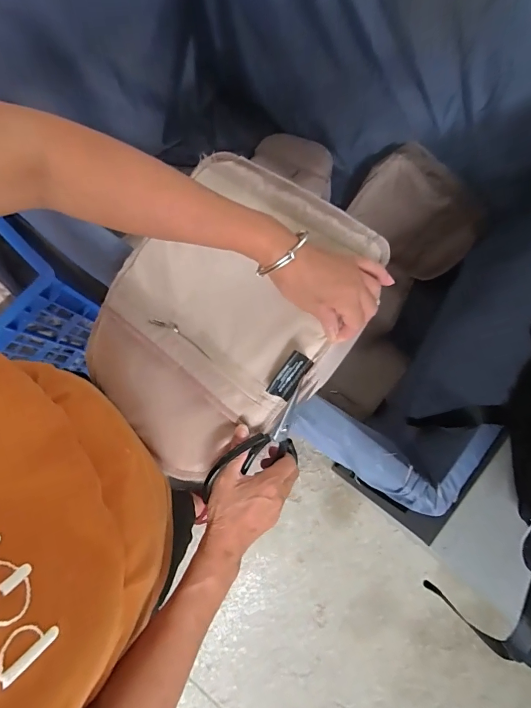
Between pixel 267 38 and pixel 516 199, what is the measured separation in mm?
828

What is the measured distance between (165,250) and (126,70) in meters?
0.770

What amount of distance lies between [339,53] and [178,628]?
1.316 metres

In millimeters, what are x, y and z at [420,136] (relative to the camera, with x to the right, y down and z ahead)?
(435, -610, 1073)

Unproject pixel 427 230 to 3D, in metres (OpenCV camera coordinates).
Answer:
(0.476, -0.363, 1.129)

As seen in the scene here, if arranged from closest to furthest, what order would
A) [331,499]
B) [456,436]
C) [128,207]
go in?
1. [128,207]
2. [456,436]
3. [331,499]

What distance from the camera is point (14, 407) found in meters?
0.240

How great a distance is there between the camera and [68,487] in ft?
0.861

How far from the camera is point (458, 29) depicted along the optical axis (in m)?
0.806

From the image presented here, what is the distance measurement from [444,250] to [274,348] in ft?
2.963

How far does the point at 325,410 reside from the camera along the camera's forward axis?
538mm

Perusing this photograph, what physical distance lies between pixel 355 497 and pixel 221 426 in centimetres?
87.2

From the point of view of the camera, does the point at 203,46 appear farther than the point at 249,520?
Yes

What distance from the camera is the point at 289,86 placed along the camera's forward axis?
1.197m

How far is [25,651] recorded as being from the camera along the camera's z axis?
0.614 ft

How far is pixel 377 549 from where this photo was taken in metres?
1.152

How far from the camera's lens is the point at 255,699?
1.100 metres

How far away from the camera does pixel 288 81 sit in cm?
118.7

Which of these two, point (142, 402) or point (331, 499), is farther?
point (331, 499)

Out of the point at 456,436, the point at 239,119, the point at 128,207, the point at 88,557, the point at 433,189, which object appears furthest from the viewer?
the point at 239,119

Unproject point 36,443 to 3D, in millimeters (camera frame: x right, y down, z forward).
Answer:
(-149, 58, 249)

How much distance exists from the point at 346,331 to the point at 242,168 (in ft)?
0.854

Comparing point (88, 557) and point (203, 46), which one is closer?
point (88, 557)
